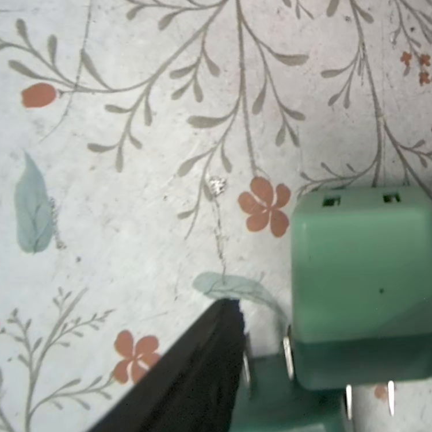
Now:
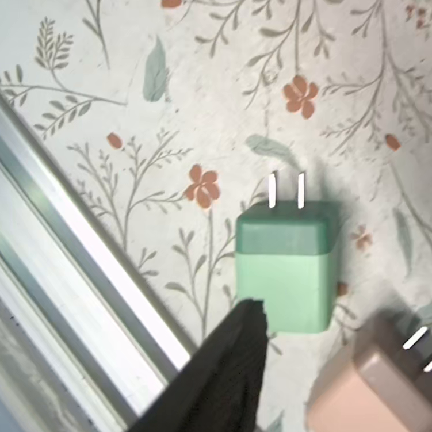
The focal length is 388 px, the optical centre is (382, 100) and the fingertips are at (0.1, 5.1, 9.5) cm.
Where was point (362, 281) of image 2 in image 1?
out of view
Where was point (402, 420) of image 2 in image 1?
out of view
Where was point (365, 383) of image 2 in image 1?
out of view
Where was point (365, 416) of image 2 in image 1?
out of view
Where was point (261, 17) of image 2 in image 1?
[187, 100]
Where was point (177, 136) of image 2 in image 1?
[86, 295]
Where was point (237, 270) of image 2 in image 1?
out of view
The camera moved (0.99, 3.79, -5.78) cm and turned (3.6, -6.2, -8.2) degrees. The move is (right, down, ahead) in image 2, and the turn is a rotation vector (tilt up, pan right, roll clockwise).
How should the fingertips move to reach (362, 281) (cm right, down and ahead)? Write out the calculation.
Match in image 1: out of view, so can't triangulate
Depth by eye ≈ 18.6 cm
Right of the camera ≈ -0.9 cm
Down from the camera ≈ 8.1 cm
From the fingertips = (right, down, depth) - fingertips = (-0.9, 8.1, 18.6) - (0.1, 5.1, 9.5) = (-1.0, 3.0, 9.1) cm
Between the fingers? no
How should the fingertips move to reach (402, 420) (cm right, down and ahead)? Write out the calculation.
Match in image 1: out of view, so can't triangulate
Depth by eye ≈ 15.7 cm
Right of the camera ≈ 0.9 cm
Down from the camera ≈ 12.1 cm
From the fingertips = (right, down, depth) - fingertips = (0.9, 12.1, 15.7) - (0.1, 5.1, 9.5) = (0.8, 7.0, 6.2) cm
Between the fingers? no
